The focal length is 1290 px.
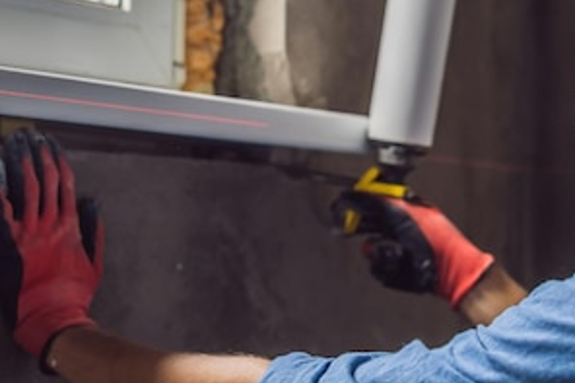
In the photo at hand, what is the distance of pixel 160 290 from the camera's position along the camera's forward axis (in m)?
1.60

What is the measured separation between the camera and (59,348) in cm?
137

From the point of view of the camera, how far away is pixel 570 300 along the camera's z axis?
1095 mm

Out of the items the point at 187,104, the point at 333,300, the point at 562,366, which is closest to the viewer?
the point at 562,366

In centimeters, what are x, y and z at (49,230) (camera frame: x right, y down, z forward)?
(-26, 4, 142)

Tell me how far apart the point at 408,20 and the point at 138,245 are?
45 cm

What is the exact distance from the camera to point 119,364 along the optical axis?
1303 millimetres

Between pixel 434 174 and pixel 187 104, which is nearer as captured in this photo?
pixel 187 104

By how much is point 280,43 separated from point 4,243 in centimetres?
57

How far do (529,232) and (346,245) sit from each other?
481 millimetres

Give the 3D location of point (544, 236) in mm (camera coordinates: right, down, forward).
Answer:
(443, 77, 2207)

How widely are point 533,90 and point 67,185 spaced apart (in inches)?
40.9

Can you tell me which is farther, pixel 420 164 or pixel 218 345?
pixel 420 164

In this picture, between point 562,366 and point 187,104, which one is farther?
point 187,104

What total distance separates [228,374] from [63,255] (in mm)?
278

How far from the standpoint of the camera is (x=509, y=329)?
1.11 metres

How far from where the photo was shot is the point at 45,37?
158 centimetres

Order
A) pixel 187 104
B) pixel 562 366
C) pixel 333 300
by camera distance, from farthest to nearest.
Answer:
pixel 333 300
pixel 187 104
pixel 562 366

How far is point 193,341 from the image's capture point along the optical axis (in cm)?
164

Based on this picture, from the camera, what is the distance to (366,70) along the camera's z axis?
1.94m

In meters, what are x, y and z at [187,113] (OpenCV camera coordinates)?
(-0.12, -0.09, 1.55)

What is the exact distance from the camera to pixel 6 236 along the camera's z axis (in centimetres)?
140

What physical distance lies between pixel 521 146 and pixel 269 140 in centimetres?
71
